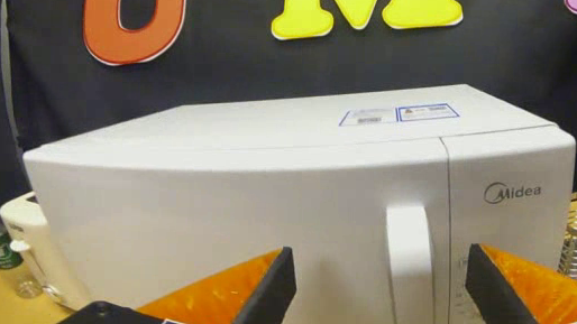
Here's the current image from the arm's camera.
depth from camera for the spot at (84,130)
[millimetres]
689 millimetres
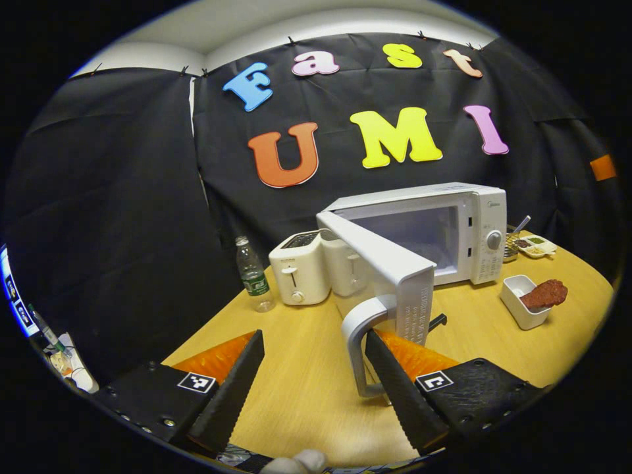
depth from camera for the spot at (352,116)
[millimetres]
708 millimetres
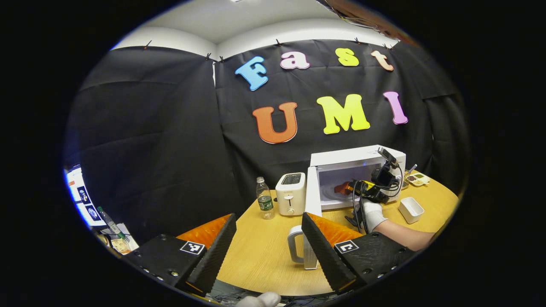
depth from camera for the spot at (234,82)
[millimetres]
884 millimetres
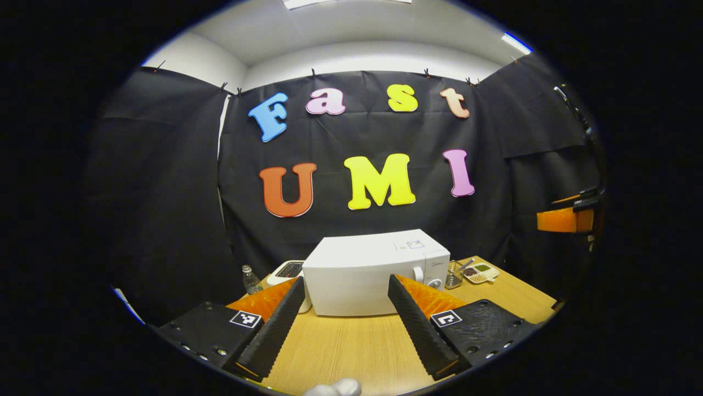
depth from camera for the spot at (291,243)
[millimetres]
809 millimetres
